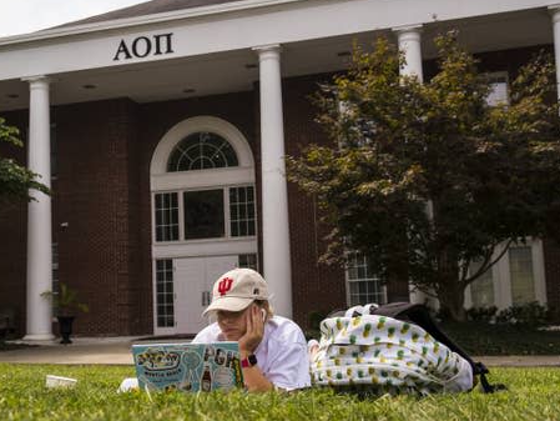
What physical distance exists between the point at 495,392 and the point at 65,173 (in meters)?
22.8

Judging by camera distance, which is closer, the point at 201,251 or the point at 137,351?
the point at 137,351

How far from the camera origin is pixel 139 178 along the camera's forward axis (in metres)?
25.8

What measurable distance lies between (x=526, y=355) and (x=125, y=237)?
14213 millimetres

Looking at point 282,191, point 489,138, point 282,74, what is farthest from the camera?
point 282,74

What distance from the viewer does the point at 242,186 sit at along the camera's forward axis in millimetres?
25140

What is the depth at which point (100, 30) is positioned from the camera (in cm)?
2128

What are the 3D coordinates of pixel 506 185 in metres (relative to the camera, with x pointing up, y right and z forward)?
(0.48, 4.38, 14.94)

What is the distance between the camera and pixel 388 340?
13.2 feet

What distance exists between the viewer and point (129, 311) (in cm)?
2428

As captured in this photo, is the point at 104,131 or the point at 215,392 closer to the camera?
the point at 215,392

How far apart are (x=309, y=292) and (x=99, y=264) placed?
7079 millimetres

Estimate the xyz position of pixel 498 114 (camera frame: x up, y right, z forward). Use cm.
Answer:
(186, 422, 1494)

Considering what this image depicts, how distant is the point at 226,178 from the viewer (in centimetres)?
2522

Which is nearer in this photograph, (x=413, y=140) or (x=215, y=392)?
(x=215, y=392)

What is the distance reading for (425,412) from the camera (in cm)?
325

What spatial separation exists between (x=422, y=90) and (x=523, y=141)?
2.20 m

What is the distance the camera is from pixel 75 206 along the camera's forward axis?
83.3 feet

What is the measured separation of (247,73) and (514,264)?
9636 millimetres

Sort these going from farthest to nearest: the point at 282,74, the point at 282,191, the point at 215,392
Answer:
the point at 282,74 → the point at 282,191 → the point at 215,392

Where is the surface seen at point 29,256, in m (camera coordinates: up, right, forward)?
(-1.33, -7.24, 21.71)

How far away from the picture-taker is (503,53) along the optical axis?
73.0ft

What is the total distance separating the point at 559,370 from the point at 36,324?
15160mm
